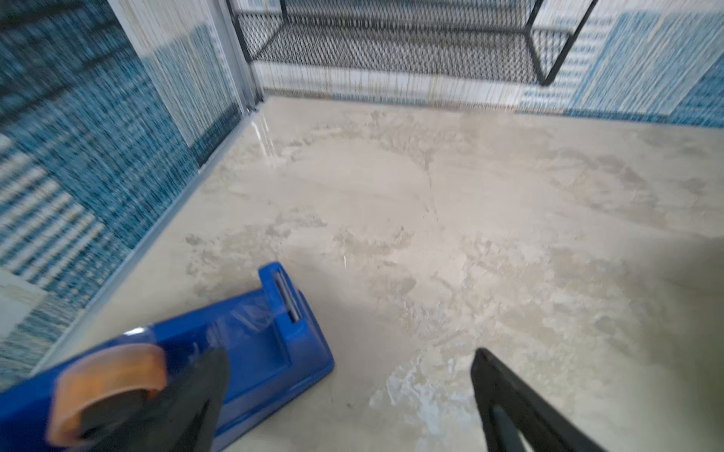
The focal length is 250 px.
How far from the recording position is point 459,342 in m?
0.179

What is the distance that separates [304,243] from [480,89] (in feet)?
1.144

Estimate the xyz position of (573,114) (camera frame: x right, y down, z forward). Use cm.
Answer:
(34.1, -14.7, 38.2)

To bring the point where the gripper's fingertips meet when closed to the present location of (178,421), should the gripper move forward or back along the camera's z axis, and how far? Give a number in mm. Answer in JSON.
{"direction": "back", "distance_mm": 22}

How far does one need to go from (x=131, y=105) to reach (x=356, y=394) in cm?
34.8

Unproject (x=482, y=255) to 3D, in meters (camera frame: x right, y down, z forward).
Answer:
(0.118, 0.030, 0.221)

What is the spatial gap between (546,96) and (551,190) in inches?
7.69

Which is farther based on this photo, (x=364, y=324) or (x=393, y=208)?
(x=393, y=208)

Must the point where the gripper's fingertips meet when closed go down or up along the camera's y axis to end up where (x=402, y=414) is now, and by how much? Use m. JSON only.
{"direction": "down", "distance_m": 0.062}

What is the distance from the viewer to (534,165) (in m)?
0.290

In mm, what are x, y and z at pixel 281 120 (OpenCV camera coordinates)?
(-98, -135, 373)

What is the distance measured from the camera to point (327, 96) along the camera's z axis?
0.413m

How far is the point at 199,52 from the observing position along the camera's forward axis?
358mm

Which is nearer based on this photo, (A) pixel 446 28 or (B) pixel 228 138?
(A) pixel 446 28

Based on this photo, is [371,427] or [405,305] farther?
[405,305]

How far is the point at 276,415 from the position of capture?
0.519ft

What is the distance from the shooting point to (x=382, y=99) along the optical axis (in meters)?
0.398

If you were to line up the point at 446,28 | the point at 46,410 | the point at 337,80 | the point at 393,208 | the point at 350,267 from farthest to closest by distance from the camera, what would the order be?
the point at 337,80
the point at 446,28
the point at 393,208
the point at 350,267
the point at 46,410

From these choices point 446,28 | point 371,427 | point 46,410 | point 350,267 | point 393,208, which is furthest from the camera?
point 446,28

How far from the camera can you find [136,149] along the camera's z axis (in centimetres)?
29.0

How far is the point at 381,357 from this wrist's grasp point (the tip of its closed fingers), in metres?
0.094

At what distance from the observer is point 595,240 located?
0.738 ft

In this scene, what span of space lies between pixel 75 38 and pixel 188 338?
27.5cm

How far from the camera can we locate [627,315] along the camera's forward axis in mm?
185

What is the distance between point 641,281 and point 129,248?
497mm

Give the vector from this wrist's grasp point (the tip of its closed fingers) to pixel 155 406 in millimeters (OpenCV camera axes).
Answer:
(-51, -4, -26)

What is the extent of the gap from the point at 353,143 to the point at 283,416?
0.274m
